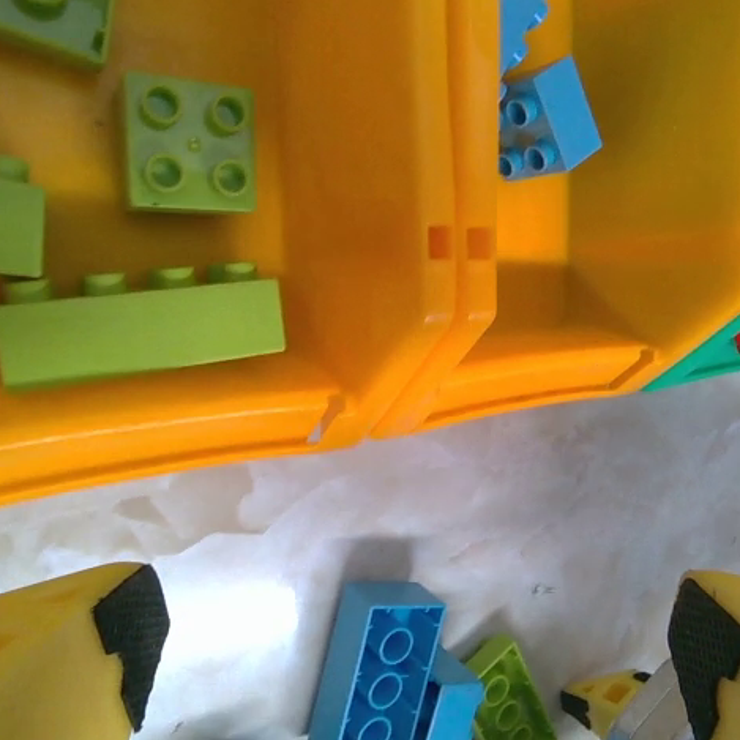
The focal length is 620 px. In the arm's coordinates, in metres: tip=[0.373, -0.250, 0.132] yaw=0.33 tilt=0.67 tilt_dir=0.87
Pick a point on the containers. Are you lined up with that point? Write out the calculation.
Containers: at (392, 272)
Where the gripper would land if lowered vertically: (237, 467)
Error right in the image ≈ 0.025 m
Error up in the image ≈ 0.051 m
Image right, in the arm's axes = (cos(yaw), sin(yaw)) = (cos(0.33), sin(0.33)) = (0.946, 0.324)
Image up, in the arm's axes = (-sin(yaw), cos(yaw)) = (-0.324, 0.946)
Move = error right × image right + error up × image up = 0.025 × (0.946, 0.324) + 0.051 × (-0.324, 0.946) = (0.007, 0.056) m
Goal = tip + move = (0.373, -0.250) + (0.007, 0.056) = (0.380, -0.194) m
Length of the move = √(0.007² + 0.056²) = 0.056 m
Lined up (within 0.02 m)? 0.056 ≥ 0.02, so no
